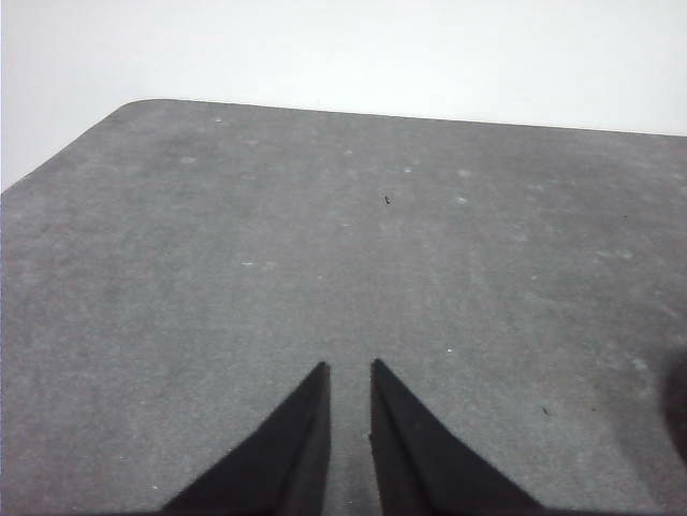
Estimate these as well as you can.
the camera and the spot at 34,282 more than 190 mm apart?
yep
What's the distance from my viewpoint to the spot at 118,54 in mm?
around 659 mm
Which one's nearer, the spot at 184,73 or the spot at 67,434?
the spot at 67,434
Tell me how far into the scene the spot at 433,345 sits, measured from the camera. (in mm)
around 309 mm
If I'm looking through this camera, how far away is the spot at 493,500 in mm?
around 67 mm
